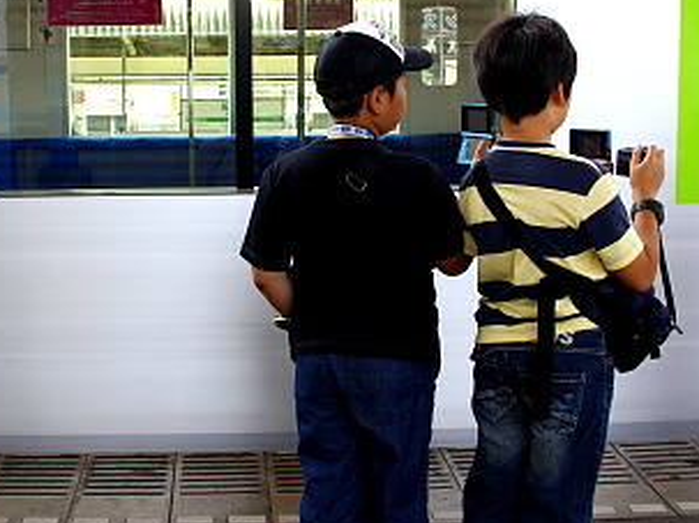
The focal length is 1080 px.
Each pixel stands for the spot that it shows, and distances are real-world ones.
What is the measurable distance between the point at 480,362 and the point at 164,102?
1.92 metres

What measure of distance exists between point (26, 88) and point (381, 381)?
2.10 meters

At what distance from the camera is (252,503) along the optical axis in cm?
383

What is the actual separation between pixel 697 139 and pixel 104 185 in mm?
2317

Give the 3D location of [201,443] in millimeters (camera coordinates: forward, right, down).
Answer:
(4213, -579, 712)

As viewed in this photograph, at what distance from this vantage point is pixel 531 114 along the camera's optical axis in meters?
2.58

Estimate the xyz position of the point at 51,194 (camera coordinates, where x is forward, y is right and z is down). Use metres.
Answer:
(4.01, -1.13, -0.25)

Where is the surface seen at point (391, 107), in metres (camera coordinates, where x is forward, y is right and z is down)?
(2.71, 0.10, -0.39)

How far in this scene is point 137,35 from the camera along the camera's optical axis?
4.05m

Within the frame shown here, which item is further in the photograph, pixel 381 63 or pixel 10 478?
pixel 10 478

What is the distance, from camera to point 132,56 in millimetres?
4063

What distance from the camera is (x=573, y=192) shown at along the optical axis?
2541mm

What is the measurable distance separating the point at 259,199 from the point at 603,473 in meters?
2.12

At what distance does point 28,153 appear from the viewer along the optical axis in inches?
159

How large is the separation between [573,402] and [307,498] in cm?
72

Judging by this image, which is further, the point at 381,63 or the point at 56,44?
the point at 56,44

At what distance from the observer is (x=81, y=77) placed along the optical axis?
4.05m

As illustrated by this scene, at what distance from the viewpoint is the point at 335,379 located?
2.73 m

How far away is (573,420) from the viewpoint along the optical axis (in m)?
2.62

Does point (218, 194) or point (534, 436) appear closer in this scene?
point (534, 436)

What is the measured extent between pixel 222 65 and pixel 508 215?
1.85 metres
